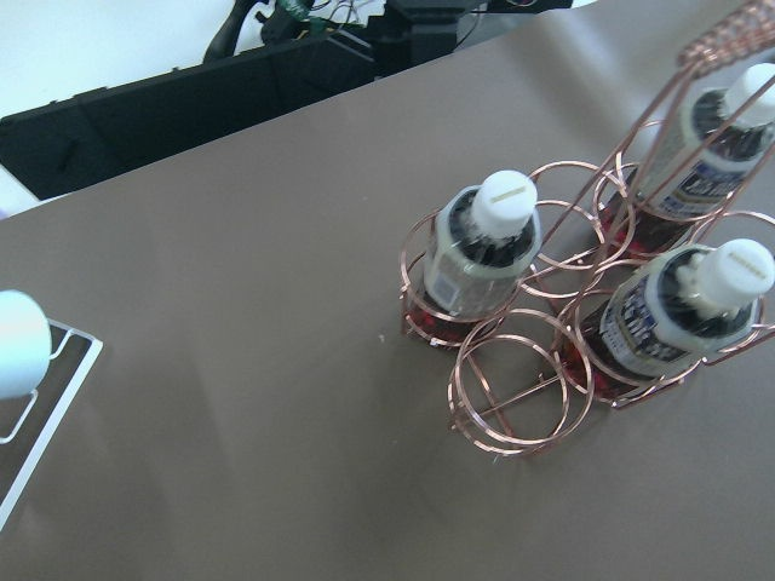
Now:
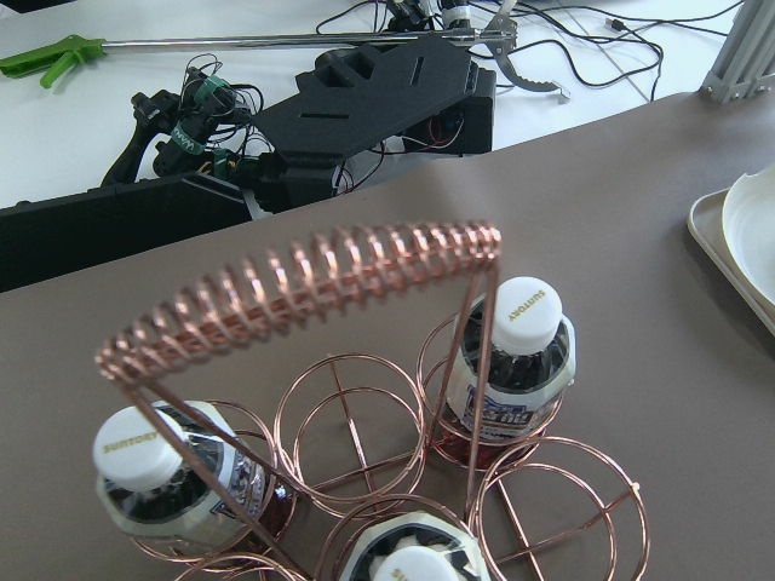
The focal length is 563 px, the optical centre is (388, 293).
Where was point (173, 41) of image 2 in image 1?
out of view
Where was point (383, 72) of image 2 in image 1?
out of view
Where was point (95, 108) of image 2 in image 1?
out of view
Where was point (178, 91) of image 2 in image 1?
out of view
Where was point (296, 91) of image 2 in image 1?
out of view
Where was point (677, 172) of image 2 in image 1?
out of view
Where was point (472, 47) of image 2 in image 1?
out of view
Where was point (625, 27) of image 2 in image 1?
out of view
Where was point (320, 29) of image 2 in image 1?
out of view
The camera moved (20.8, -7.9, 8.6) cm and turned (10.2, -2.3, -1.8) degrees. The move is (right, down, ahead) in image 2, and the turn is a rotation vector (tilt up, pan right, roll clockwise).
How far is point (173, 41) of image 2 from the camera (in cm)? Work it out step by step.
Match in image 1: out of view, so can't triangulate
Depth by eye ≈ 85.2 cm
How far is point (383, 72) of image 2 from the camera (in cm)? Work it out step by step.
Match in image 1: out of view, so can't triangulate
Depth by eye ≈ 62.8 cm
